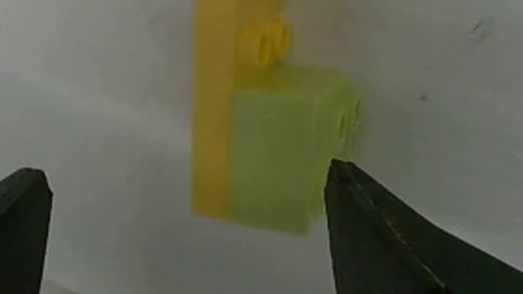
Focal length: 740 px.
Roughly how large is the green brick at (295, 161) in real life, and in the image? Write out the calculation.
Physical span ≈ 3.9 cm
Edge pixels: (293, 231), (298, 67)
Apparent span = √((298 - 293)² + (231 - 67)²) = 164 px
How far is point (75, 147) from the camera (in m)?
0.223
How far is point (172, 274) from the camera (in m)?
0.218
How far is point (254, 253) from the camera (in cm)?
20.5
